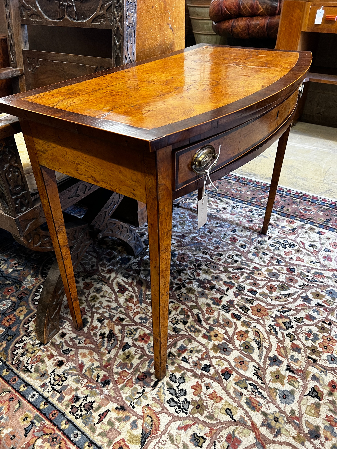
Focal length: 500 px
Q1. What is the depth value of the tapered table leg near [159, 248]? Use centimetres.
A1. Close to 159.7 centimetres.

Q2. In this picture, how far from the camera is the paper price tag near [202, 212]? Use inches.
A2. Estimated at 66.9 inches.

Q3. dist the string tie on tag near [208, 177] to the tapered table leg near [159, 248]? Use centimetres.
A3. Estimated: 28.4 centimetres.

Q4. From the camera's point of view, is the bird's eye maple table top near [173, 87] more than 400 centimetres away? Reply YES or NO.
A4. NO

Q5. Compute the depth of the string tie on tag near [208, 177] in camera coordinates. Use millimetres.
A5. Looks like 1629 millimetres.

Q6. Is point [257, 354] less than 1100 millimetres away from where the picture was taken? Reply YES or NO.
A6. NO

